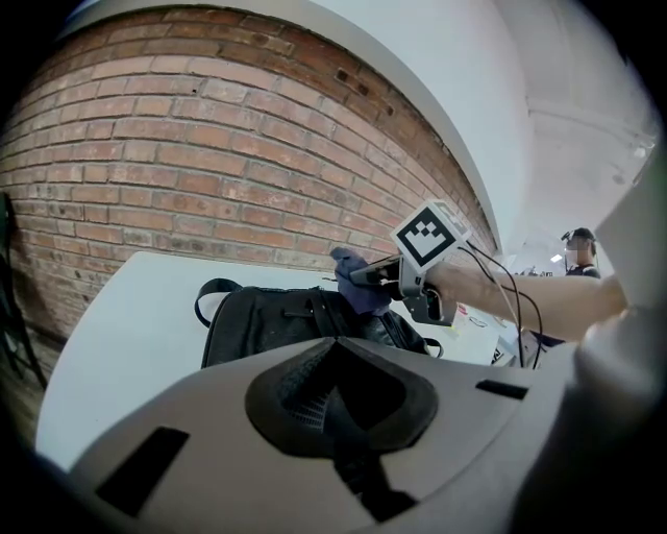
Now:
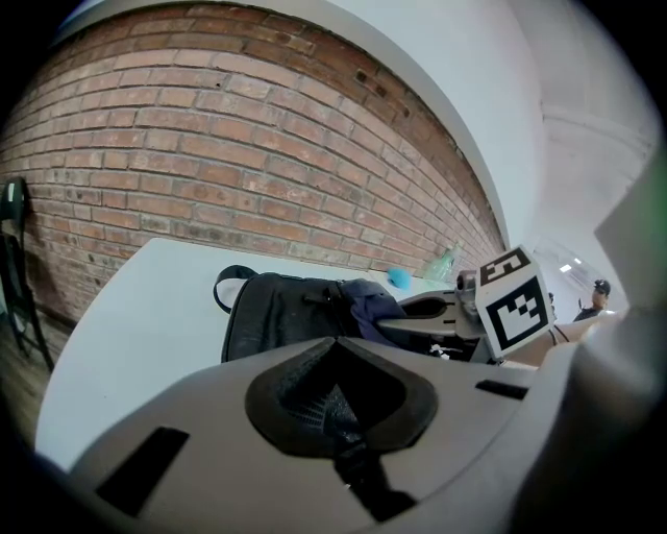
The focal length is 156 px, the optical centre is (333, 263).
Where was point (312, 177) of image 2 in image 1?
[294, 182]
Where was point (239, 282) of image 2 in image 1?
[220, 296]
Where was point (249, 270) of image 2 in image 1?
[232, 283]
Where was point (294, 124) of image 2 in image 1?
[273, 127]
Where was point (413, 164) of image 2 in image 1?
[398, 163]
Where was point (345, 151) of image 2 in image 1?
[327, 153]
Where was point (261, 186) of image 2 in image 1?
[241, 193]
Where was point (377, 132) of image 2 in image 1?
[360, 132]
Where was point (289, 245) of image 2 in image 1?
[274, 253]
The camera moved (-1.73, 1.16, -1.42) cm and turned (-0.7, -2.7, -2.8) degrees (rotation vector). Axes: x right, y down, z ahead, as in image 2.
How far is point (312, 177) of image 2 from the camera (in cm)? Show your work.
In image 1: (294, 182)
Lens distortion: too large to triangulate
Estimated depth ~ 42.1 cm
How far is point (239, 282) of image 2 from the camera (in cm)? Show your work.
In image 1: (220, 296)
Lens distortion: too large to triangulate
Estimated depth ~ 33.6 cm
